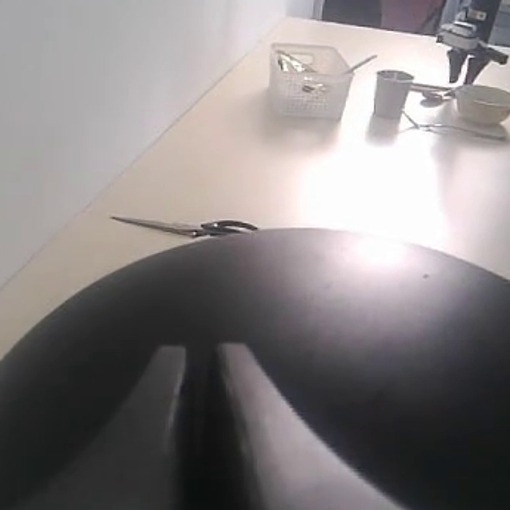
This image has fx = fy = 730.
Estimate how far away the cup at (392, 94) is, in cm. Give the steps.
True span ≈ 8.2 cm
Edges: (390, 119), (396, 70)
Apparent span = √((396 − 390)² + (119 − 70)²) = 49 px
Distance from the camera = focal length × true span ÷ apparent span = 730 × 8.2 ÷ 49 = 122.2 cm
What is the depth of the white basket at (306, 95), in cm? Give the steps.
True span ≈ 13.5 cm
Edges: (270, 78), (350, 84)
Apparent span = √((350 − 270)² + (84 − 78)²) = 80 px
Distance from the camera = focal length × true span ÷ apparent span = 730 × 13.5 ÷ 80 = 123.2 cm
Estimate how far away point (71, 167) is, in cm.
84.4
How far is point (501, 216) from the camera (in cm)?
96.0
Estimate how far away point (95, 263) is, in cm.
80.9
